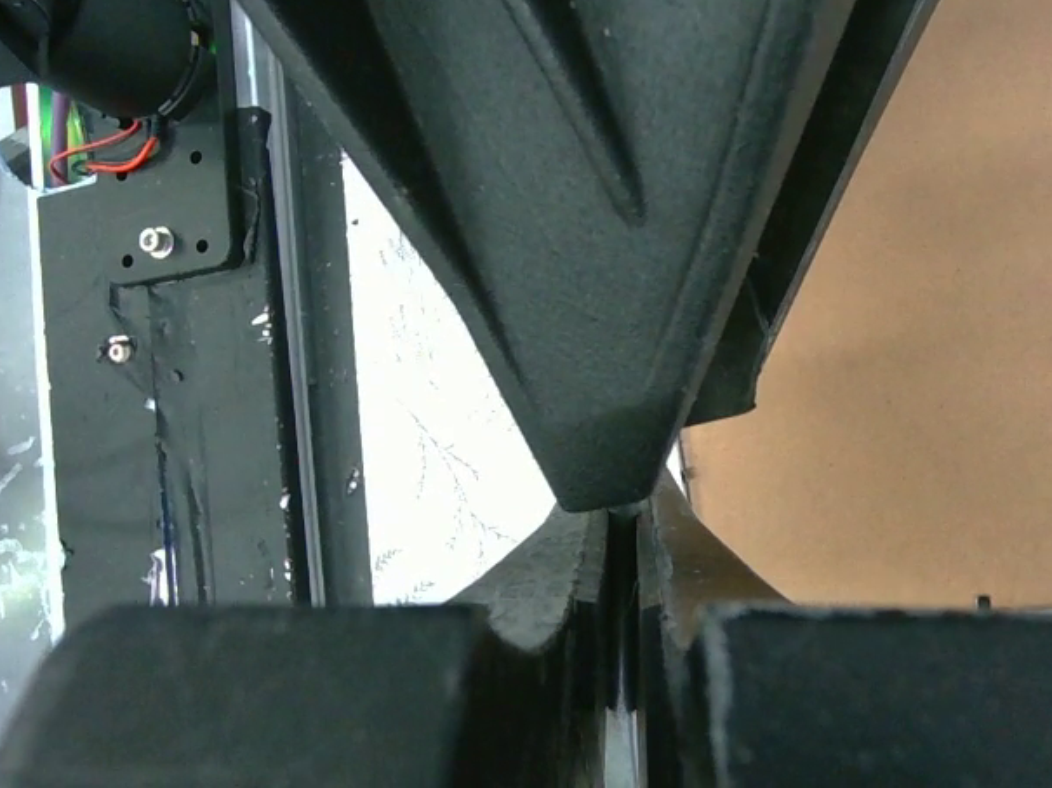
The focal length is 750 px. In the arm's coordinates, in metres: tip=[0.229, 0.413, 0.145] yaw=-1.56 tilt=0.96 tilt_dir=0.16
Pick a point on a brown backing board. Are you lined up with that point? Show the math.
Brown backing board: at (1047, 430)
Spot straight below the gripper: (703, 453)
Error right in the picture ≈ 0.111 m
Error up in the picture ≈ 0.007 m
Picture right, in the arm's axes = (cos(yaw), sin(yaw)) = (cos(-1.56), sin(-1.56)) = (0.011, -1.000)
Picture up, in the arm's axes = (-sin(yaw), cos(yaw)) = (1.000, 0.011)
Move = error right * picture right + error up * picture up = 0.111 * (0.011, -1.000) + 0.007 * (1.000, 0.011) = (0.008, -0.111) m
Goal = tip + move = (0.229, 0.413) + (0.008, -0.111) = (0.237, 0.302) m
Length of the move = sqrt(0.008^2 + (-0.111)^2) = 0.111 m
Lined up (within 0.02 m)? 0.111 >= 0.02, so no
